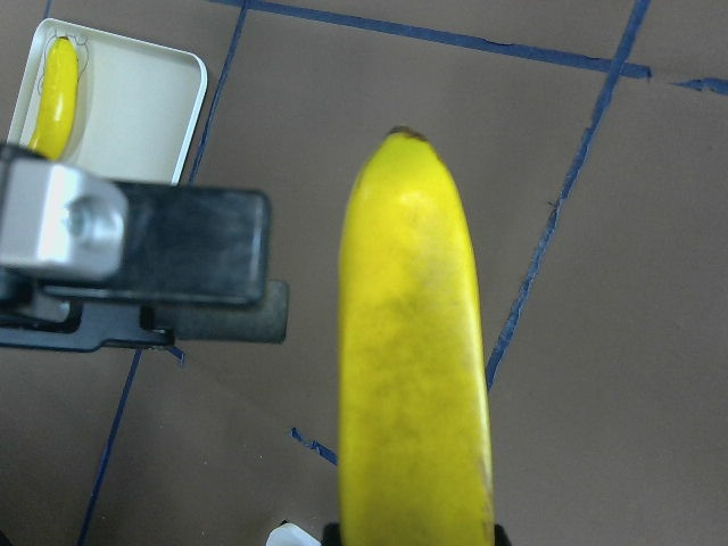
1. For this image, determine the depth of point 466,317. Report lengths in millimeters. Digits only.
118
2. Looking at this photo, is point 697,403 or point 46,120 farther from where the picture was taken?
point 46,120
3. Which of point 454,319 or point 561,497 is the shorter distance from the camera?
point 454,319
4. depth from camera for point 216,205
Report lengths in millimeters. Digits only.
101
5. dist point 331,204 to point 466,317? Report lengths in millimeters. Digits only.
407
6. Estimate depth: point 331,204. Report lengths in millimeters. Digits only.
514
